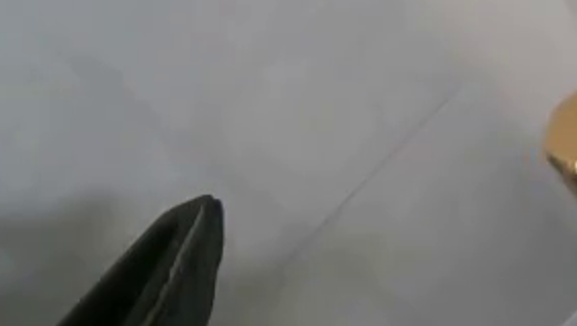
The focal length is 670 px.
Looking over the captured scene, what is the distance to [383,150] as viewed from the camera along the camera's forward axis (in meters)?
0.605

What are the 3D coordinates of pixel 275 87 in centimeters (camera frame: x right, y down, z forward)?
(-0.7, -5.9, 55.5)

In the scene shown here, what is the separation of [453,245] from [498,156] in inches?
4.36

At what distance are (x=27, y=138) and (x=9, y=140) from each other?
0.47 inches

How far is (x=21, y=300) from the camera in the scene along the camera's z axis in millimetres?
610

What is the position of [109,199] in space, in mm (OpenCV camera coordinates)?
(-139, 31, 579)

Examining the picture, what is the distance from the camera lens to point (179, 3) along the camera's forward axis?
1.676ft

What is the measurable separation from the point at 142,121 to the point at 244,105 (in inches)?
3.03

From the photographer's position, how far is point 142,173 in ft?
1.877

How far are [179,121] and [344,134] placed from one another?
0.135 m

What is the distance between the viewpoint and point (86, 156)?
1.823ft

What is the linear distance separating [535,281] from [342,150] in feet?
1.056

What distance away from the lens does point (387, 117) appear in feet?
1.931

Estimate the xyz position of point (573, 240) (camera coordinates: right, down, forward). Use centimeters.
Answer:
(32.8, 8.7, 72.8)

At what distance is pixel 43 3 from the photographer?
497mm

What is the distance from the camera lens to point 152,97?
54.1 centimetres

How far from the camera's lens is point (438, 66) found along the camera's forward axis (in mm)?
572

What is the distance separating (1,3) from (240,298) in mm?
317
